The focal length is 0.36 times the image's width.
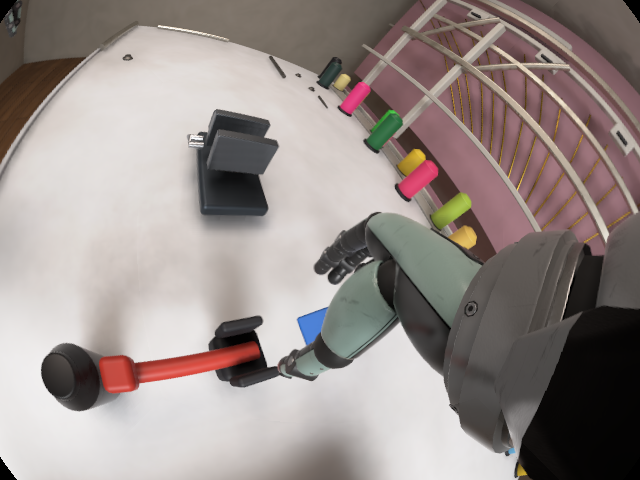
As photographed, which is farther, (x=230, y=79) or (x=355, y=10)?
(x=355, y=10)

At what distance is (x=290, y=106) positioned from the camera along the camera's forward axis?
2.983 ft

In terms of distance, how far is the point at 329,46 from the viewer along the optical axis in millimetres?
2568

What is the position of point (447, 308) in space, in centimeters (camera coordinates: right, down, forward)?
(3.5, 1.9, 5.6)

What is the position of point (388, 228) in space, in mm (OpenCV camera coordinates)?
(32, -5, 106)

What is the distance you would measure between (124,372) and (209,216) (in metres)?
0.334

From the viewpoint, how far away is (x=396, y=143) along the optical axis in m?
2.006

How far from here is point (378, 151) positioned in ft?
3.802

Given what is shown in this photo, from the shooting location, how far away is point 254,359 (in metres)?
0.236

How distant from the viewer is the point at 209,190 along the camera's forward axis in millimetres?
394

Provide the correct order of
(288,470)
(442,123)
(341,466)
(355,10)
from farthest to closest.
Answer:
(355,10), (442,123), (341,466), (288,470)

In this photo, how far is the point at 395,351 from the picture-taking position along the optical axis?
495mm

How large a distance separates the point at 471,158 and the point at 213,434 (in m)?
2.072

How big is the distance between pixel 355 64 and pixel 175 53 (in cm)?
324.7

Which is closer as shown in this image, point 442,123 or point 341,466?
point 341,466

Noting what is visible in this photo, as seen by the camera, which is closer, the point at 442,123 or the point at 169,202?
the point at 169,202

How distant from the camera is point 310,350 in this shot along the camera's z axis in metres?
0.112

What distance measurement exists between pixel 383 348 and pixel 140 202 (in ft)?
1.943

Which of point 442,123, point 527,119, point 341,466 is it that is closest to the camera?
point 341,466

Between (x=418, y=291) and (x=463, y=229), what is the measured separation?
0.907 meters

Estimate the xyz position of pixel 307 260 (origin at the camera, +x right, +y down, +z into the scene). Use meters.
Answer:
(-0.027, 0.044, 0.500)

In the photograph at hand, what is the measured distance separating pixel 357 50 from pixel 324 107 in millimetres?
2759

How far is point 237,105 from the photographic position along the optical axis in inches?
27.09
